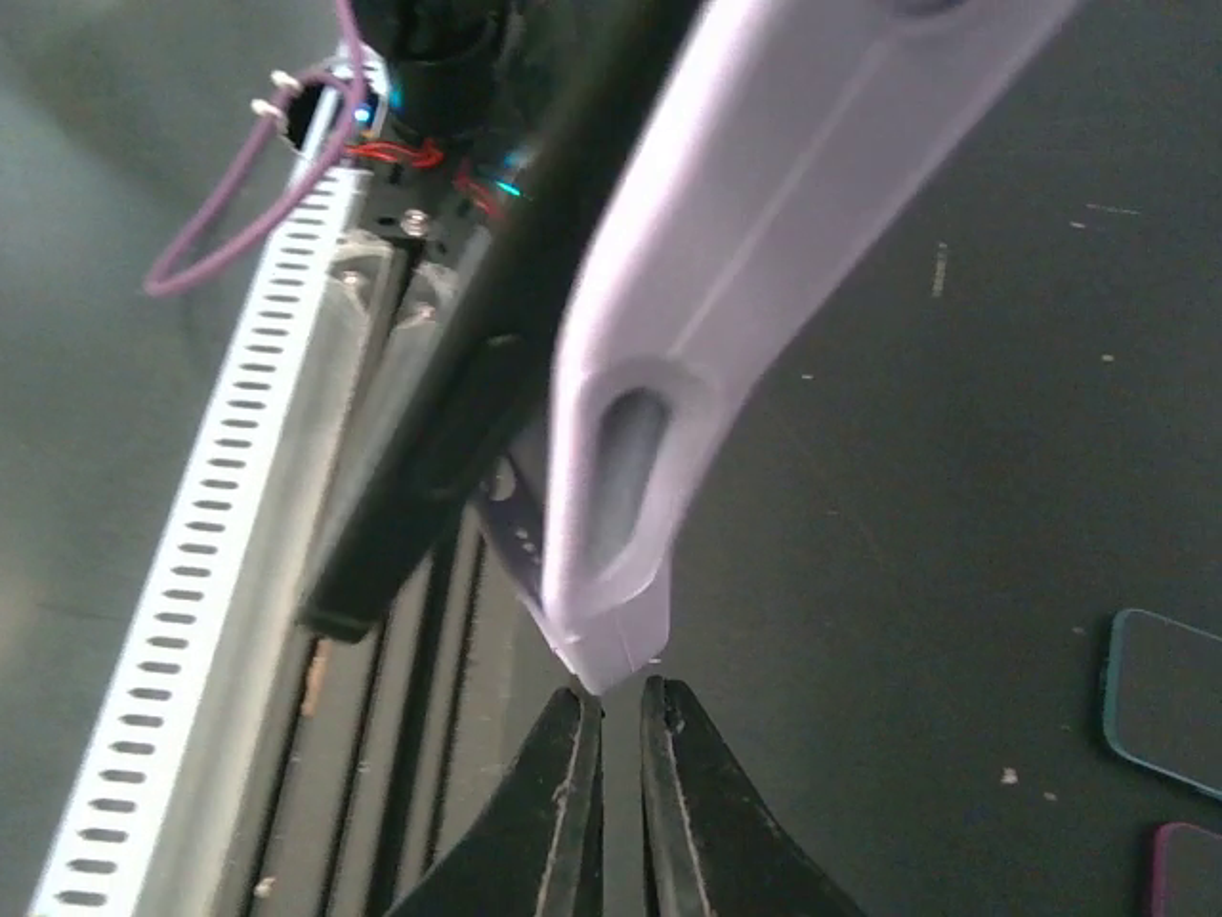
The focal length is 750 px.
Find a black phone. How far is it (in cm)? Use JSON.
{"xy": [1165, 663], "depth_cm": 33.7}
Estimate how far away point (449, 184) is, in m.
0.438
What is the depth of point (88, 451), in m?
0.368
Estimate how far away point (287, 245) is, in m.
0.424
